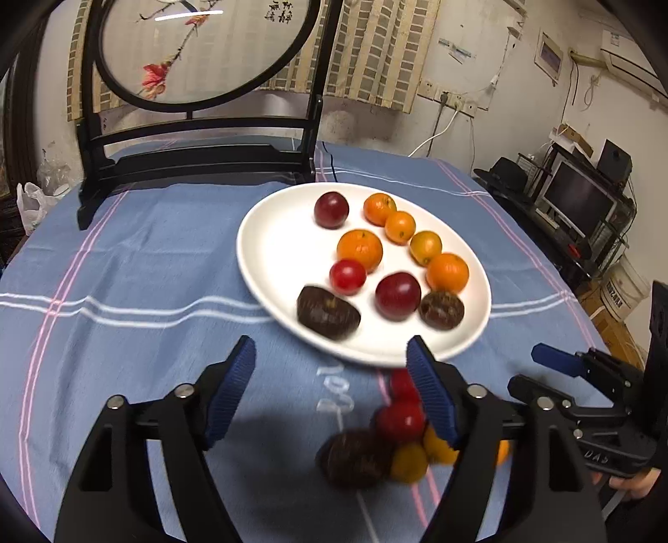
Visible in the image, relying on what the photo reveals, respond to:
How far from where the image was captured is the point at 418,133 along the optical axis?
0.979 meters

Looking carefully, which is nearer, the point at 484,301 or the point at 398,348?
the point at 398,348

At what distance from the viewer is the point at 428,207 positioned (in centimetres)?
40.6

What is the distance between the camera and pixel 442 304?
0.205 m

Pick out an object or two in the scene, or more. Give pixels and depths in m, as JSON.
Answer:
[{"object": "dark fruit", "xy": [327, 317], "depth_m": 0.166}, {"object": "white plate", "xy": [267, 233], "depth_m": 0.251}, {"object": "blue tablecloth", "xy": [146, 271], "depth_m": 0.202}]

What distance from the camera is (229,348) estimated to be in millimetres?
169

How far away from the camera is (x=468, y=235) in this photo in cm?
36.7

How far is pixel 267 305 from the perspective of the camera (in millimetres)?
164

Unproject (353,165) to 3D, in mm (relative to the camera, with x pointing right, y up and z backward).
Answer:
(46, 214, -469)

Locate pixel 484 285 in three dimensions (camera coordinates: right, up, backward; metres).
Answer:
(0.159, -0.011, -0.231)

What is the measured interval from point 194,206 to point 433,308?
29.9 centimetres

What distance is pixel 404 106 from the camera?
768 mm

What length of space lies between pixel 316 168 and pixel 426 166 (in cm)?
30.9

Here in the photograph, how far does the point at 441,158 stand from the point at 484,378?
3.847 feet

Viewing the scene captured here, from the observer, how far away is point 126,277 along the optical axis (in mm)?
190

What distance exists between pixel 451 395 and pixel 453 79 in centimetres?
127.4

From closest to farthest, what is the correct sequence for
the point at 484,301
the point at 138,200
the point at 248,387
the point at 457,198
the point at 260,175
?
the point at 248,387 → the point at 484,301 → the point at 138,200 → the point at 260,175 → the point at 457,198

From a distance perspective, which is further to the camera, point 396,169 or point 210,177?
point 396,169
